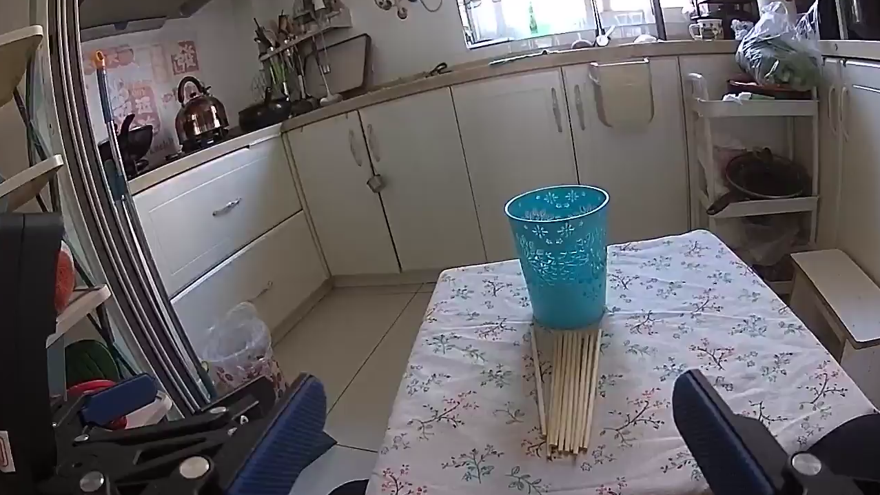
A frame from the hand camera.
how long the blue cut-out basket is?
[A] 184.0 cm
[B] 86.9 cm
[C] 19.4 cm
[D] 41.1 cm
C
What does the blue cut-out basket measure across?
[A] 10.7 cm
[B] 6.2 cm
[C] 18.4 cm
A
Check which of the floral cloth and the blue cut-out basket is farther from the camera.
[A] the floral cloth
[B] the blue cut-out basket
B
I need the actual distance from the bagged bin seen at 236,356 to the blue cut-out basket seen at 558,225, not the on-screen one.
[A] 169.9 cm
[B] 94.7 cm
B
